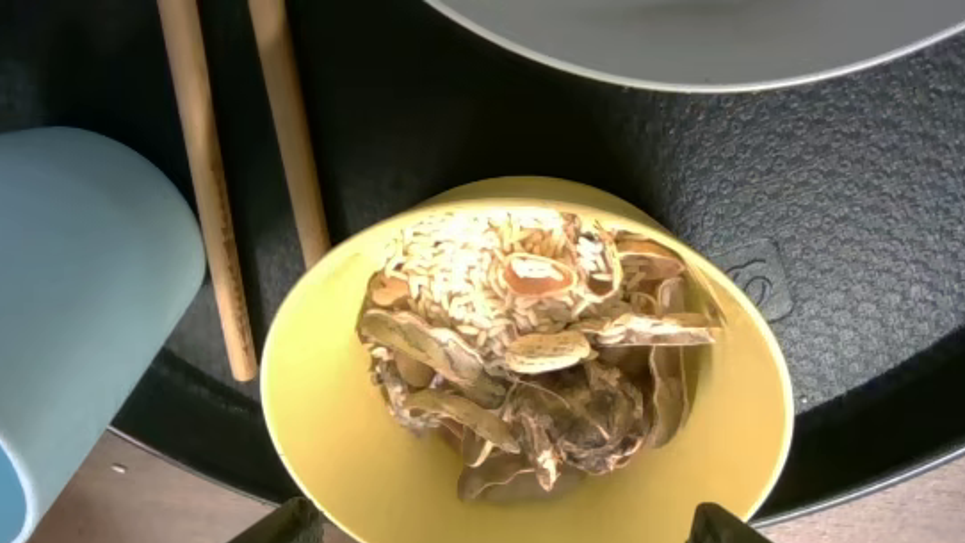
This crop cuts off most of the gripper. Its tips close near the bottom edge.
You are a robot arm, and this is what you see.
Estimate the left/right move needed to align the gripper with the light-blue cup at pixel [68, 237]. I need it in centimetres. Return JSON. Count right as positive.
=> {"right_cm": -8.9}
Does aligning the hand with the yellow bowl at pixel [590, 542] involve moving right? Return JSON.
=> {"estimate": true}
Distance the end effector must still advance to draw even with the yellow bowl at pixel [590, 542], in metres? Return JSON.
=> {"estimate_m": 0.053}
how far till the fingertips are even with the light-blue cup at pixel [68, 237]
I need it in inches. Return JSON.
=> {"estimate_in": 1.7}
